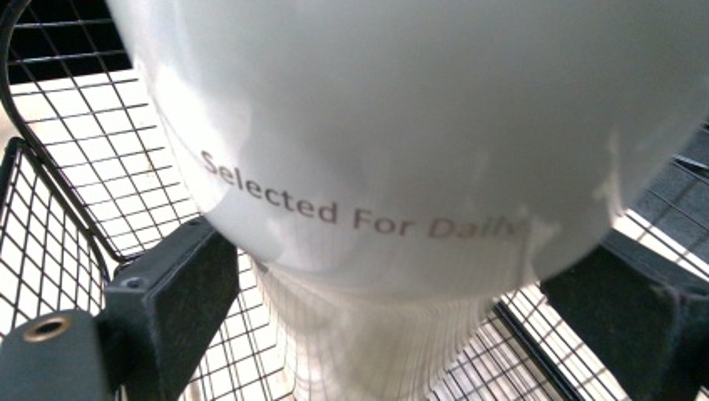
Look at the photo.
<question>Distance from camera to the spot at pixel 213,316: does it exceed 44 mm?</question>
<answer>yes</answer>
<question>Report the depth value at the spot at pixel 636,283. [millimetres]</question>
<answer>66 mm</answer>
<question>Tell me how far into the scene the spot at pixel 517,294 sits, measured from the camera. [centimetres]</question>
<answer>22.9 cm</answer>
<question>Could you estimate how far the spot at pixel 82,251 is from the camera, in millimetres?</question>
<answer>231 mm</answer>
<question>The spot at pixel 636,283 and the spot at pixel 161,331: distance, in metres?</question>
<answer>0.082 m</answer>
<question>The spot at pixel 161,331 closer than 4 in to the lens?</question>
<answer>yes</answer>
